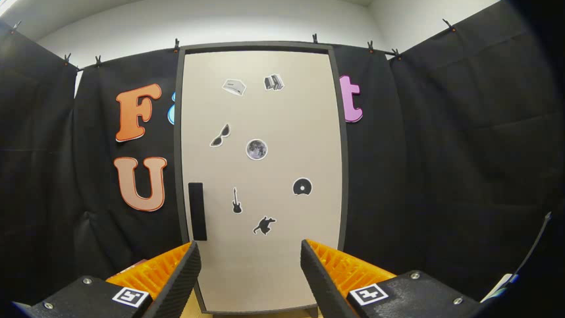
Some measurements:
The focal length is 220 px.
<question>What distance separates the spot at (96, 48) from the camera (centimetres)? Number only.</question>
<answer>80.7</answer>
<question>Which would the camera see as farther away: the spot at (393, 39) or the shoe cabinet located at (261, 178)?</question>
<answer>spot at (393, 39)</answer>
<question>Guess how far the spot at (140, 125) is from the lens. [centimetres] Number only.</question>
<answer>83.8</answer>
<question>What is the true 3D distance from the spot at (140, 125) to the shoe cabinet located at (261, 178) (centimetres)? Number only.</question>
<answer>77.2</answer>
